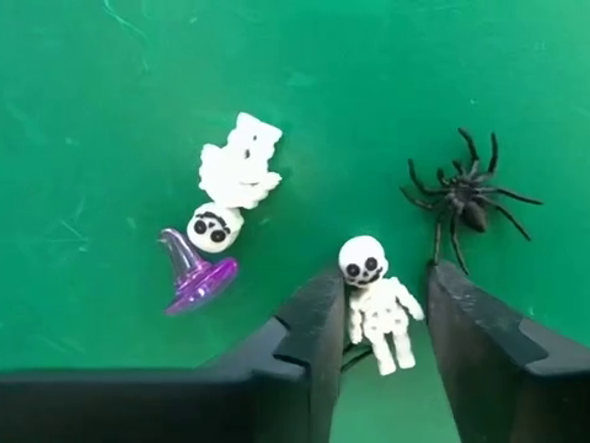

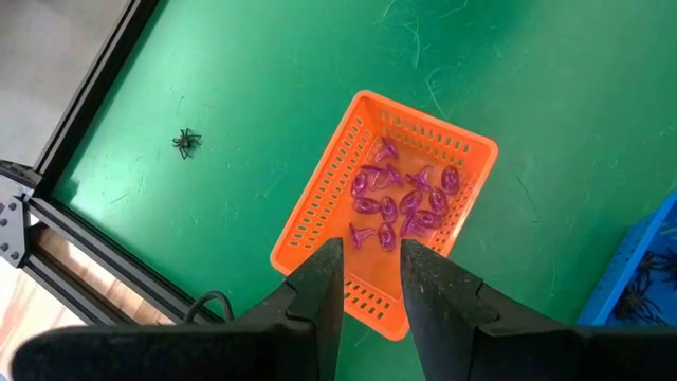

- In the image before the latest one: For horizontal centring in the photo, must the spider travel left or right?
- Left
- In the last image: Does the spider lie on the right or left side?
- Right
